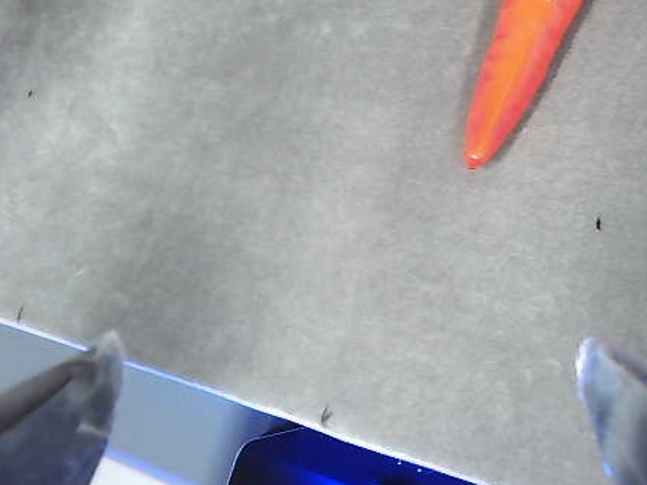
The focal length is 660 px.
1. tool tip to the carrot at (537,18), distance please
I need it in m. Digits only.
0.239
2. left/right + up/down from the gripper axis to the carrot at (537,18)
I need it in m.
0.087 right, 0.051 up
